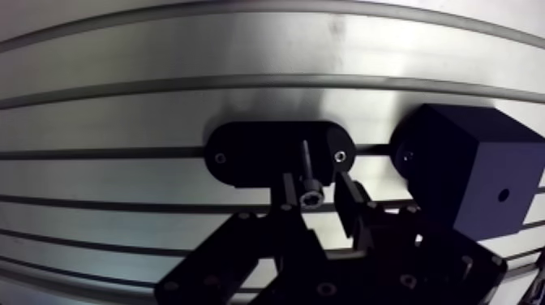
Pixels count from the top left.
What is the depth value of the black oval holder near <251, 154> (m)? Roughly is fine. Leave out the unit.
0.21
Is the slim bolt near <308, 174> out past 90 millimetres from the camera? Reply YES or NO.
YES
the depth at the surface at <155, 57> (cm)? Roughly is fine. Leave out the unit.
19
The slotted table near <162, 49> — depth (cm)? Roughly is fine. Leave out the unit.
19
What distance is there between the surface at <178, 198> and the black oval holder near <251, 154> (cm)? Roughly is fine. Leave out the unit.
8
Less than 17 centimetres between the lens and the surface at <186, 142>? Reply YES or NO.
NO
